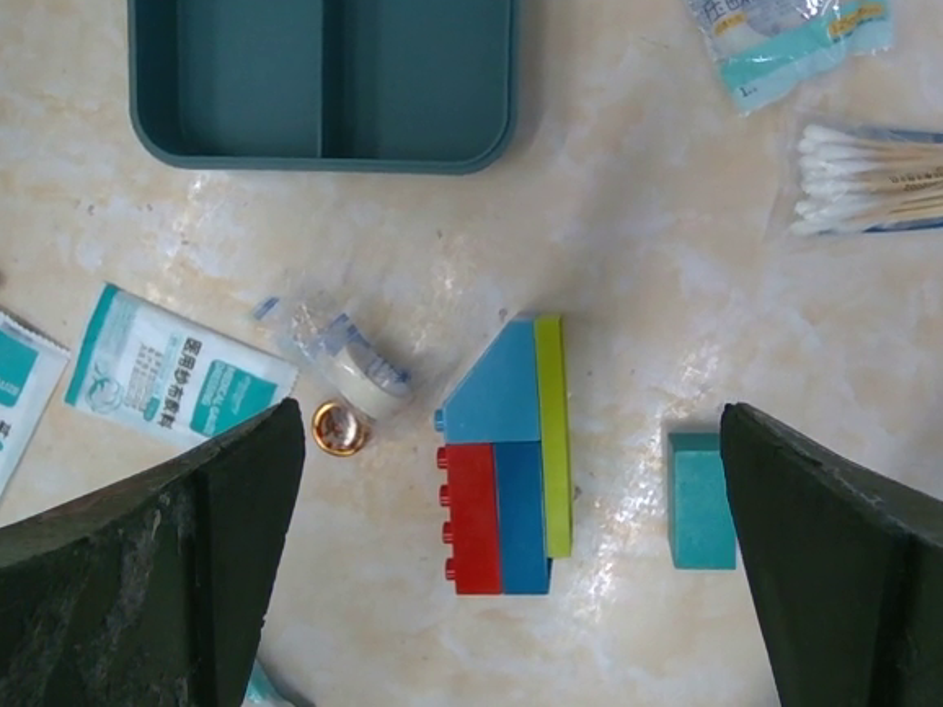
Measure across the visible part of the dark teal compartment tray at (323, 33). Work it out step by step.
Physical size ≈ 15.5 cm
Edges: (131, 48), (514, 48)
Size in the image = 514 − 131 = 383 px
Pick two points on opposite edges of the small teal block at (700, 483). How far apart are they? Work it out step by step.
Physical size ≈ 5.5 cm
Edges: (699, 432), (703, 569)
Size in the image = √((703 − 699)² + (569 − 432)²) = 137 px
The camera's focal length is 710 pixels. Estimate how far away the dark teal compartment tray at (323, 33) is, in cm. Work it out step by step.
Distance = focal length × physical size ÷ size in the image = 710 × 15.5 ÷ 383 = 28.7 cm
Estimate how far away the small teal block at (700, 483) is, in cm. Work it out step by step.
Distance = focal length × physical size ÷ size in the image = 710 × 5.5 ÷ 137 = 28.5 cm
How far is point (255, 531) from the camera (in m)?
0.120
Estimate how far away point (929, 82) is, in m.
0.281
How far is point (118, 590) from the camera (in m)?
0.080
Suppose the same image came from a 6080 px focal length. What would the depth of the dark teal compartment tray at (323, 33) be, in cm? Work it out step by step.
Distance = focal length × physical size ÷ size in the image = 6080 × 15.5 ÷ 383 = 246.1 cm
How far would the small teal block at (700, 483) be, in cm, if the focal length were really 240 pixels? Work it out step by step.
Distance = focal length × physical size ÷ size in the image = 240 × 5.5 ÷ 137 = 9.6 cm
